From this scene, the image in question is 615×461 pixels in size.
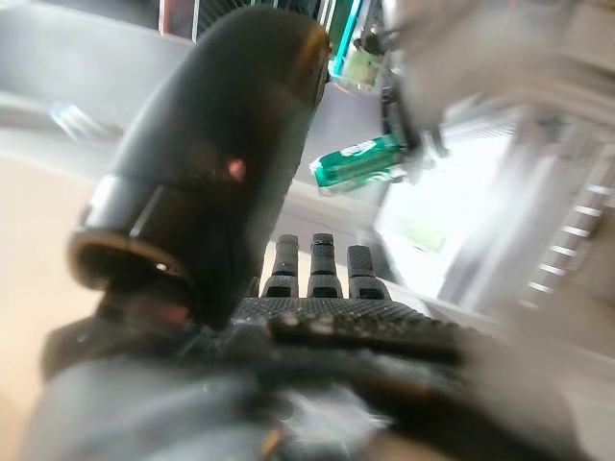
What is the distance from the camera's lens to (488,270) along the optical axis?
42.3 cm

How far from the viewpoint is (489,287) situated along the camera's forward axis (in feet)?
1.395

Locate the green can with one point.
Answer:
[357,162]
